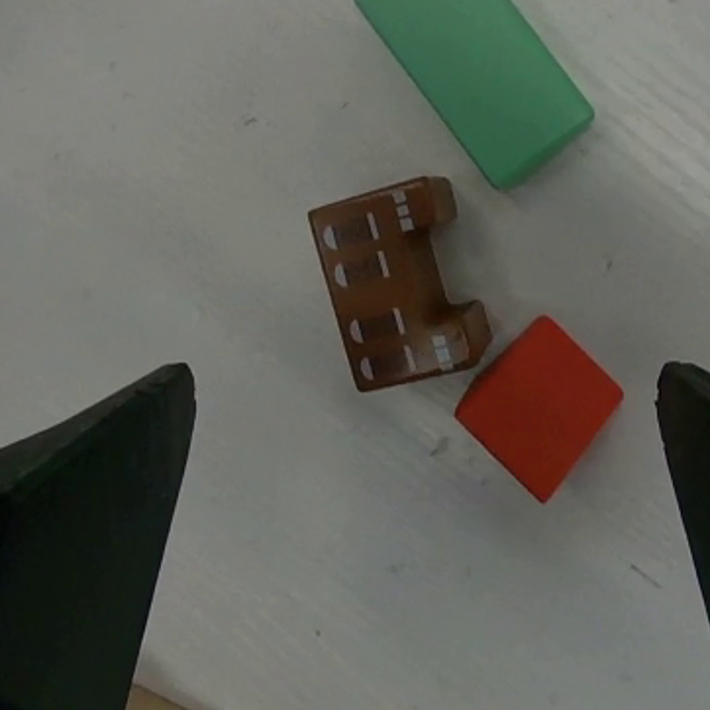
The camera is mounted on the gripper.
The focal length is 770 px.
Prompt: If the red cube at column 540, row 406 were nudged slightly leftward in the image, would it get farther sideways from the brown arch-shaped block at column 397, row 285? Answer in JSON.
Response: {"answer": "no"}

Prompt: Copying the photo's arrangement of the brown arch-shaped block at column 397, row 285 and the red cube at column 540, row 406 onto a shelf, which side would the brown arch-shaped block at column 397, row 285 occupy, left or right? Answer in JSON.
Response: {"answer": "left"}

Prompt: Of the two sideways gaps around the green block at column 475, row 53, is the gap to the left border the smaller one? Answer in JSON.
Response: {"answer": "no"}

